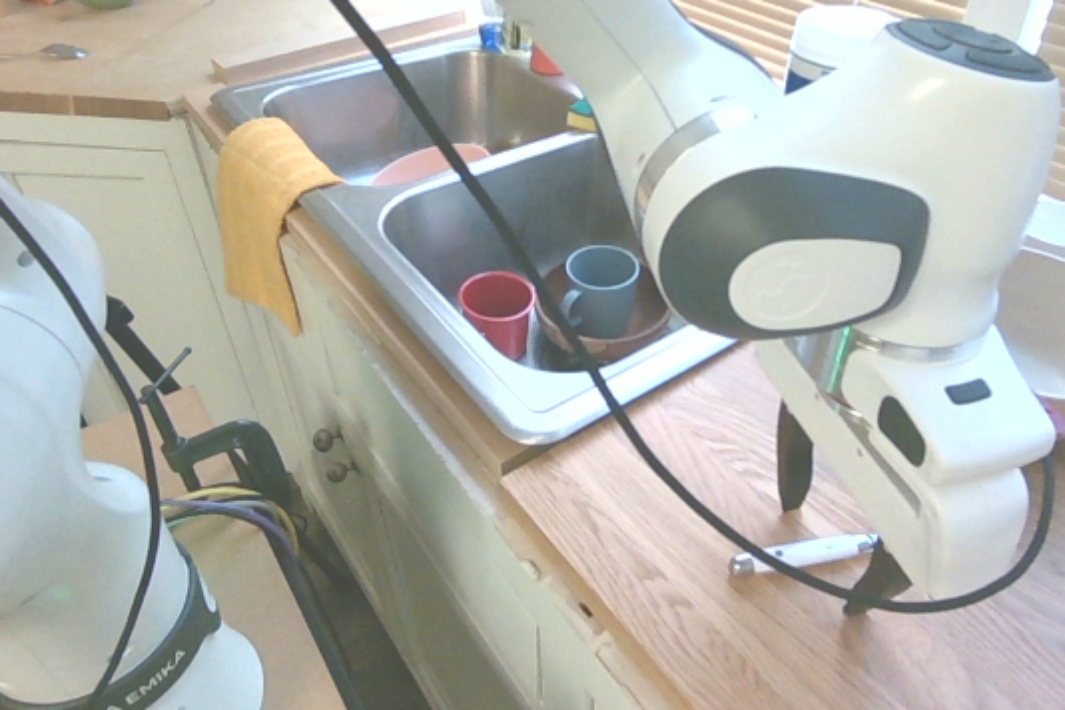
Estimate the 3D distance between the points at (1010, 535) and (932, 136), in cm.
19.2
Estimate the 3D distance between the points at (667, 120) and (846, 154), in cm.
8.4
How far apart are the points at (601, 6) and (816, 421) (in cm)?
26.7
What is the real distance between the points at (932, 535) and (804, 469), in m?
0.158
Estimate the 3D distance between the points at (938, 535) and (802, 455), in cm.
15.8
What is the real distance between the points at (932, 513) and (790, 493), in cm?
18.3
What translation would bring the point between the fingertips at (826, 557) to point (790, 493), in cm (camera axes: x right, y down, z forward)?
-1.8, -3.6, 2.0
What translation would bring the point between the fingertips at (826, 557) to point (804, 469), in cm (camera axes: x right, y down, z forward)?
-1.2, -5.5, 0.9
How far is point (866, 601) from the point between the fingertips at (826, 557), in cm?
6.2
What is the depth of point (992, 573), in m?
0.370
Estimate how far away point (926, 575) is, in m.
0.381
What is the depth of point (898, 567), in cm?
41.8
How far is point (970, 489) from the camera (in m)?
0.354
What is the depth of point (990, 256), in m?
0.332
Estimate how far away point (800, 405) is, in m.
0.479
